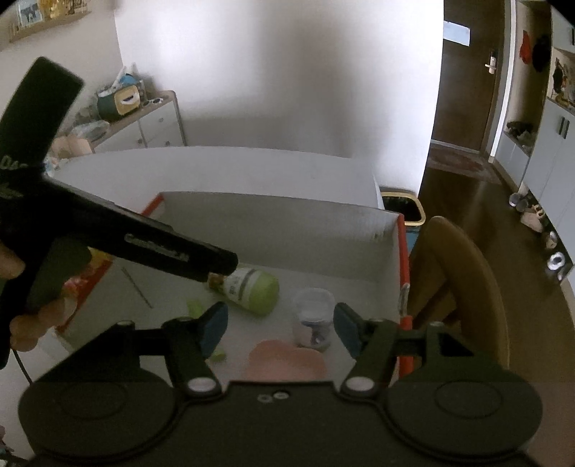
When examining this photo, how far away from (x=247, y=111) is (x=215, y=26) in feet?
1.444

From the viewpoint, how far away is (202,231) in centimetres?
30.9

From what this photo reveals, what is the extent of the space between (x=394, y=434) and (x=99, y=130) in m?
1.132

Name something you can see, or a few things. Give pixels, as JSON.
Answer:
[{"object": "clear container", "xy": [312, 318]}]

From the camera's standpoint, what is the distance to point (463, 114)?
178.9 centimetres

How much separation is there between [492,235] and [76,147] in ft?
7.354

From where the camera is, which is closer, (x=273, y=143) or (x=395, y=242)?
(x=395, y=242)

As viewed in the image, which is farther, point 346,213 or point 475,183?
point 475,183

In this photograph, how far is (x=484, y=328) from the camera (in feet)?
0.745

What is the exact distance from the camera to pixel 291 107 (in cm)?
104.1

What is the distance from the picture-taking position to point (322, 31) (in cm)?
77.4

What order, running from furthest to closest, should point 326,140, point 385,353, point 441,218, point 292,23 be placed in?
point 326,140, point 292,23, point 441,218, point 385,353

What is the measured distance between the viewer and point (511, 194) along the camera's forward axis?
1576mm

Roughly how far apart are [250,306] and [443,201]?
180.3 centimetres

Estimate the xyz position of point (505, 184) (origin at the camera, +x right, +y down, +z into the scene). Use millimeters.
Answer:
(1883, -532, 1671)

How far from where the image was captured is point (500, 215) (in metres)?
1.453

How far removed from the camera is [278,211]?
265 mm

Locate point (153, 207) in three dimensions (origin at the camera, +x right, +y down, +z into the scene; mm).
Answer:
(-146, -45, 275)
